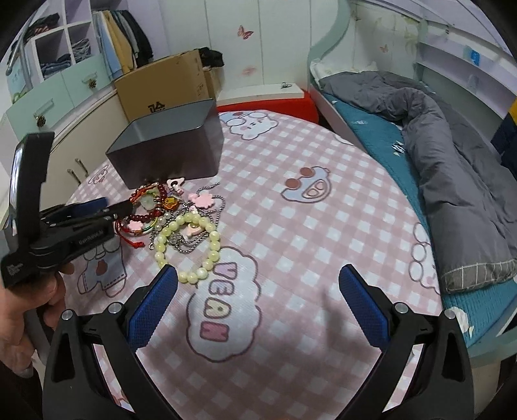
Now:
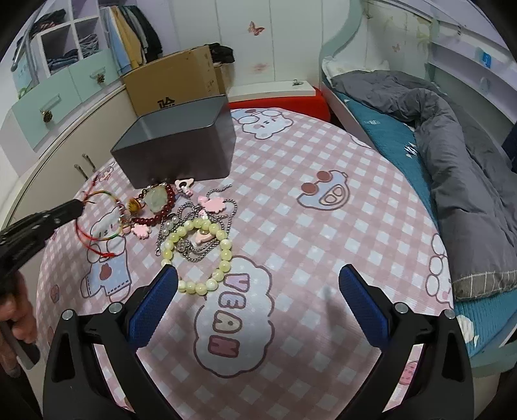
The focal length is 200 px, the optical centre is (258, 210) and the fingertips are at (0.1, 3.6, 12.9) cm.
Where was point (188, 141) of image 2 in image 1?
[179, 142]
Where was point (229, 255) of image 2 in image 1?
[218, 246]
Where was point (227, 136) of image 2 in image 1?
[215, 138]
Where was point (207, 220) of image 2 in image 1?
[197, 214]
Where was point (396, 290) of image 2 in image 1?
[379, 275]
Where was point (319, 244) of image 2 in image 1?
[302, 234]
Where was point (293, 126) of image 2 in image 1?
[278, 127]
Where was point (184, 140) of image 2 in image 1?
[174, 141]
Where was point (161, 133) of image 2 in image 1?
[153, 135]
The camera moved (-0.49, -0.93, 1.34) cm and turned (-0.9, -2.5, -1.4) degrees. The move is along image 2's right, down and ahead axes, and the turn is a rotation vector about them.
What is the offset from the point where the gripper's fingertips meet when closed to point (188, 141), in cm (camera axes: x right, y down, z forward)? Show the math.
Match in image 1: (179, 142)
Lens distortion: too large to triangulate
Depth ≈ 18.6 cm
Right of the camera ≈ -7.1 cm
Down from the camera ≈ -7.0 cm
Offset = (right, down, depth) − fingertips = (-7.1, -7.0, 18.6) − (0.1, 3.6, 12.9) = (-7.2, -10.6, 5.7) cm
Between the fingers? no
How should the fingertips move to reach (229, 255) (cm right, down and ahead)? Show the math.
Match in image 1: (218, 246)
Lens distortion: too large to triangulate
Depth ≈ 16.0 cm
Right of the camera = (x − centre x) × depth / focal length = (229 − 258) × 16.0 / 200 = -2.3 cm
Down from the camera = (y − centre y) × depth / focal length = (255 − 210) × 16.0 / 200 = 3.6 cm
Offset = (right, down, depth) − fingertips = (-2.3, 3.6, 16.0) − (0.1, 3.6, 12.9) = (-2.4, 0.0, 3.1) cm
Between the fingers? no
